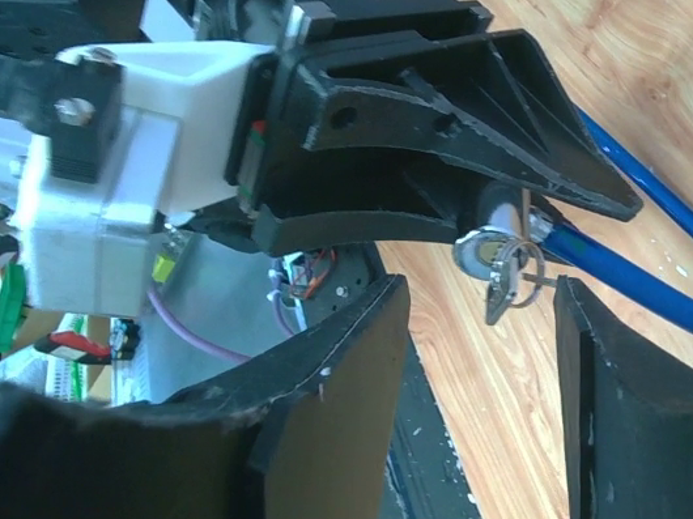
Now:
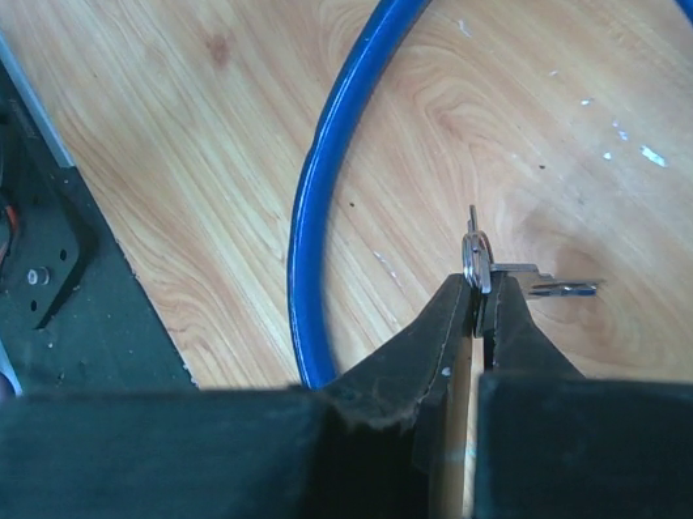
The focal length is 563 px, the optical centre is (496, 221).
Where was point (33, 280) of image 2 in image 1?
[340, 293]
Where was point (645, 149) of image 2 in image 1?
[678, 267]
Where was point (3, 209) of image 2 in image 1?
[329, 252]
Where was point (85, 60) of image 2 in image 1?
hidden
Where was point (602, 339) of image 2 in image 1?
hidden
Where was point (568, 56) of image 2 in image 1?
[648, 217]
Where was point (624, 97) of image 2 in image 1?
[671, 241]
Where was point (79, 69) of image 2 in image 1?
hidden
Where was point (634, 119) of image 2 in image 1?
[675, 252]
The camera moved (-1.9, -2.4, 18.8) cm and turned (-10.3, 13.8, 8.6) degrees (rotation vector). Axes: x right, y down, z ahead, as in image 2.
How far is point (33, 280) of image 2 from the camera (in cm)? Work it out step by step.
Same point in image 1: (340, 293)
Lens distortion: too large to triangulate
Depth by eye ≈ 30.3 cm
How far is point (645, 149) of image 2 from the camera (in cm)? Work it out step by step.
Same point in image 1: (678, 267)
Lens distortion: small
Without the rotation = (678, 267) rotated by (10.3, -13.8, -8.6) degrees = (534, 149)
Disparity in x = 534 − 645 = -111 px
Pixels from centre = 534 − 496 = 38 px
Depth = (focal length × move right − pixels from centre × move ahead) / disparity = (563 × (-1.9) − 38 × 18.8) / (-111) = (-1069.7 − 714.4) / (-111) = -1784.1 / (-111) = 16.1 cm
